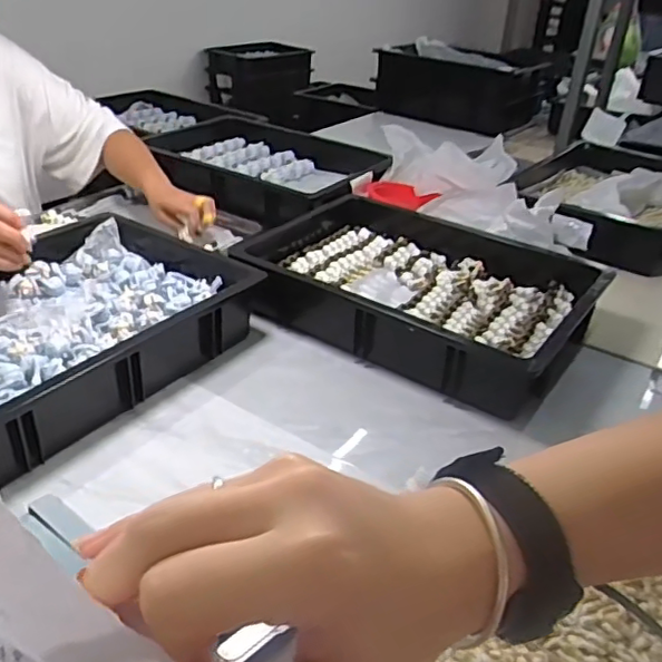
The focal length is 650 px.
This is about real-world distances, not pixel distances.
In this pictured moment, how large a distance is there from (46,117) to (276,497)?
108.3 centimetres

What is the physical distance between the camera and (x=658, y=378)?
0.85 metres

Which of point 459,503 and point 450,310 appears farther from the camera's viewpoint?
point 450,310

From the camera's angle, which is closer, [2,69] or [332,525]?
[332,525]

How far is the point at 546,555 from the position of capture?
0.766 feet

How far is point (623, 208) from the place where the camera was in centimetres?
105.7

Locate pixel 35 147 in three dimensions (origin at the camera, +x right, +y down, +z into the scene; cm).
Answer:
(-50.4, -31.2, 110.6)

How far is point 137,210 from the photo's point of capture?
3.829 feet

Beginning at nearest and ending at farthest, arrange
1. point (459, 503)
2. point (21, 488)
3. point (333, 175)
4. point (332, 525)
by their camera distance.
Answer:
1. point (332, 525)
2. point (459, 503)
3. point (21, 488)
4. point (333, 175)

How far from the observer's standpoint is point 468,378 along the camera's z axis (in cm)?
73.4

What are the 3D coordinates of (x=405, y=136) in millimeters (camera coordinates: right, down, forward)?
(142, -373, 1248)

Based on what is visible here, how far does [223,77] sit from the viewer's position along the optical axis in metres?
2.53

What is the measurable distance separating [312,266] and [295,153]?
435 mm

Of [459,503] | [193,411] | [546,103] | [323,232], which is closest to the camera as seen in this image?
[459,503]

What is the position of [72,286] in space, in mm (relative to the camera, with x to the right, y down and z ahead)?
(-344, -59, 865)

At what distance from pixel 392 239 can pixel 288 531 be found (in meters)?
0.87

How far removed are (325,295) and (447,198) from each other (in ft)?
0.98

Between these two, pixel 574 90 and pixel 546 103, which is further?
pixel 546 103

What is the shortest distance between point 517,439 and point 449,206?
0.41 m

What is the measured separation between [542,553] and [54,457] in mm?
561

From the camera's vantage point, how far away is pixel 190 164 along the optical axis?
45.87 inches

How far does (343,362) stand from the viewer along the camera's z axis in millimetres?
811

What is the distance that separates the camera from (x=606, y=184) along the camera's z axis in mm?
1051
